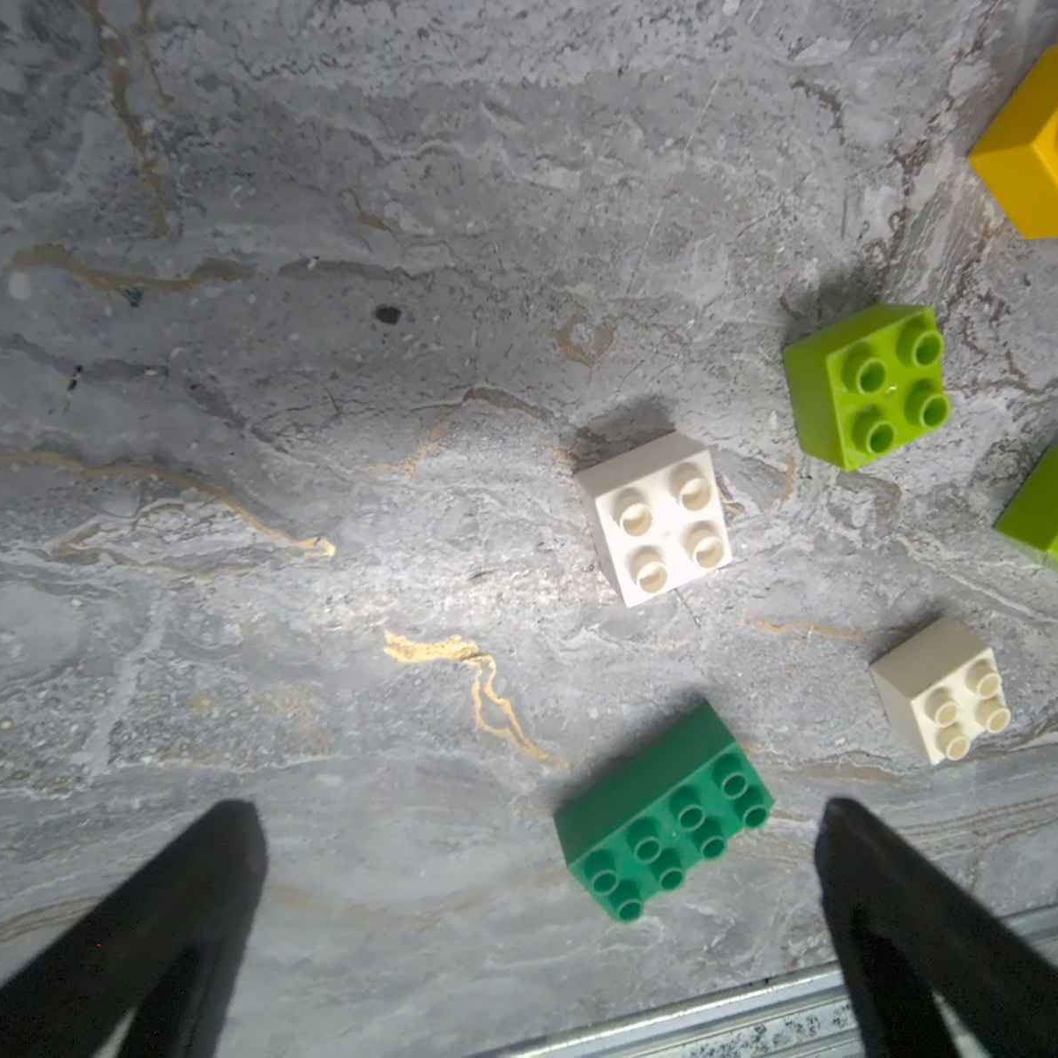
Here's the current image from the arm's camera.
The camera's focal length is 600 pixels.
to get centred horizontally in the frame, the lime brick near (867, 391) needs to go left.
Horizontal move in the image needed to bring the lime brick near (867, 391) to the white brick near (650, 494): left.
